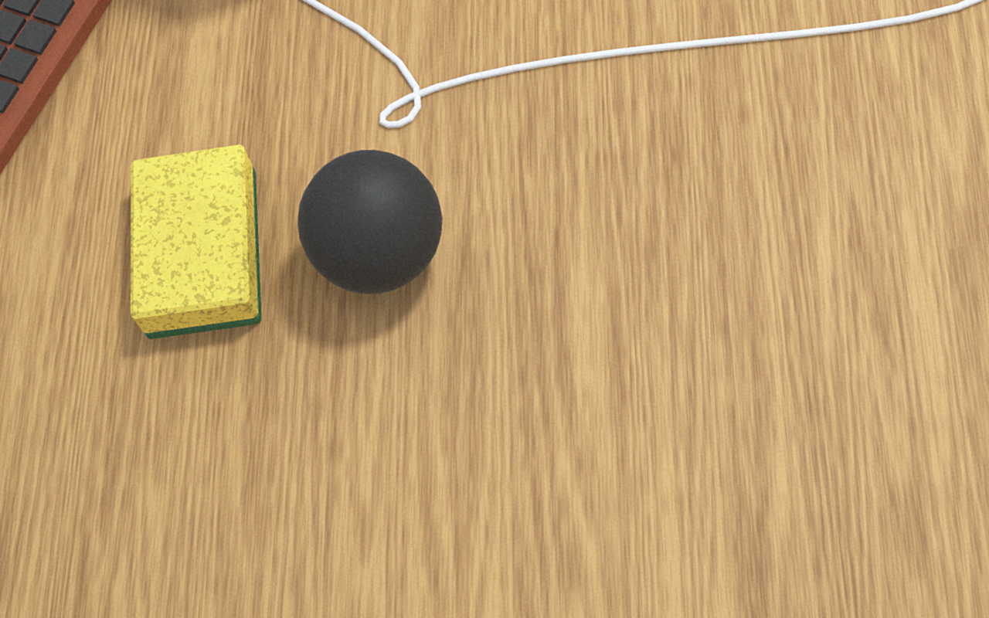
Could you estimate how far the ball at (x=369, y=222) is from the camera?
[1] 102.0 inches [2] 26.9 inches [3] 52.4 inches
2

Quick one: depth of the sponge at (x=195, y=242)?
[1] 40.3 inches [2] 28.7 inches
2

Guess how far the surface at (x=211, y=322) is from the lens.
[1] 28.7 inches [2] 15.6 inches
1

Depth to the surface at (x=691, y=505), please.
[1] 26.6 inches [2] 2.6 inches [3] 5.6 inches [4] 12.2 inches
1

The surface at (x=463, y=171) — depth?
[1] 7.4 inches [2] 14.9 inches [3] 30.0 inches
3

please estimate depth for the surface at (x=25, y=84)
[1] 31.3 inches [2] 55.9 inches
1

